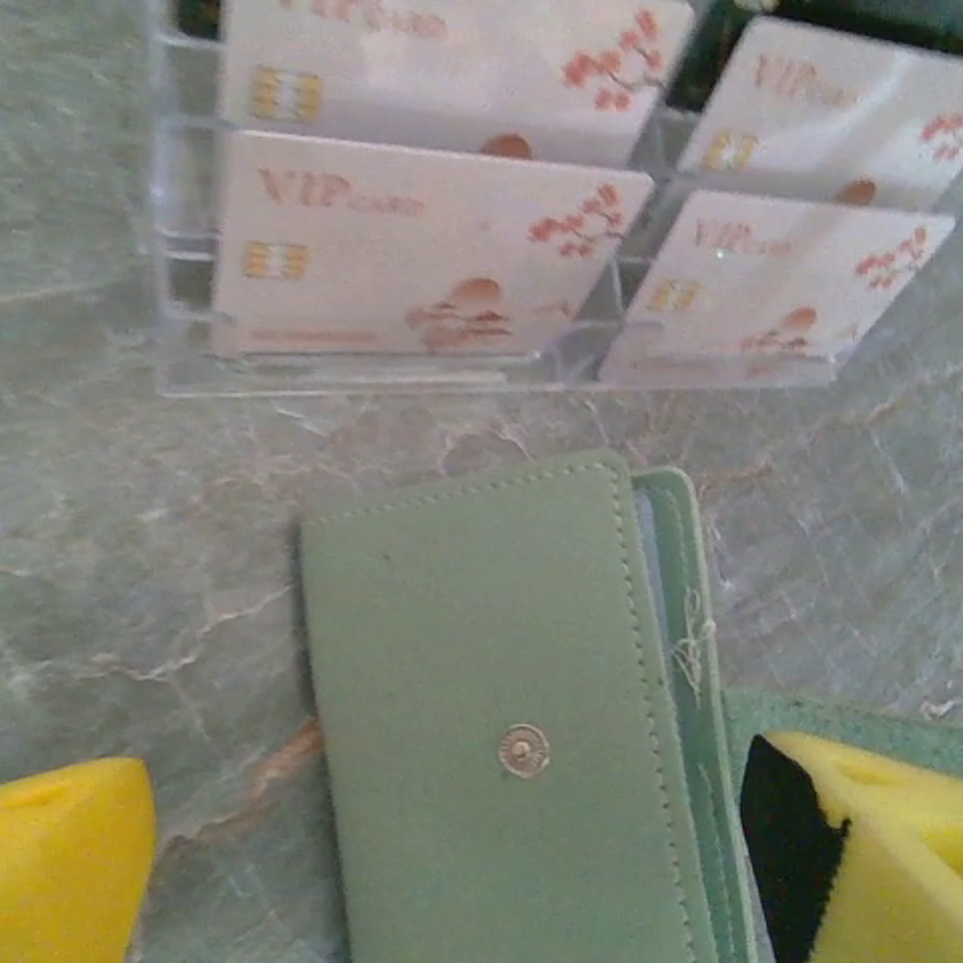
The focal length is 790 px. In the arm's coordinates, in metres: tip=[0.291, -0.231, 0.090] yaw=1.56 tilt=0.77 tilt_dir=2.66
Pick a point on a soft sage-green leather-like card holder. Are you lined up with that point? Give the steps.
Soft sage-green leather-like card holder: at (510, 630)
Going straight down, the gripper lands at: (296, 724)
Offset right in the picture: about 0.032 m
Offset up in the picture: about 0.018 m
Picture right, in the arm's axes = (cos(yaw), sin(yaw)) = (cos(1.56), sin(1.56)) = (0.011, 1.000)
Picture up, in the arm's axes = (-sin(yaw), cos(yaw)) = (-1.000, 0.011)
Move = offset right * picture right + offset up * picture up = 0.032 * (0.011, 1.000) + 0.018 * (-1.000, 0.011) = (-0.018, 0.032) m
Target = tip + move = (0.291, -0.231) + (-0.018, 0.032) = (0.273, -0.199) m
Length of the move = sqrt((-0.018)^2 + 0.032^2) = 0.037 m
Lined up (within 0.02 m)? 0.037 >= 0.02, so no
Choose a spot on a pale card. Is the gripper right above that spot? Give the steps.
Pale card: at (362, 249)
Going straight down, the gripper lands at: (296, 724)
Offset right in the picture: about 0.003 m
Offset up in the picture: about 0.093 m
Picture right, in the arm's axes = (cos(yaw), sin(yaw)) = (cos(1.56), sin(1.56)) = (0.011, 1.000)
Picture up, in the arm's axes = (-sin(yaw), cos(yaw)) = (-1.000, 0.011)
Move = offset right * picture right + offset up * picture up = 0.003 * (0.011, 1.000) + 0.093 * (-1.000, 0.011) = (-0.093, 0.004) m
Target = tip + move = (0.291, -0.231) + (-0.093, 0.004) = (0.198, -0.227) m
Length of the move = sqrt((-0.093)^2 + 0.004^2) = 0.093 m
Lined up (within 0.02 m)? 0.093 >= 0.02, so no
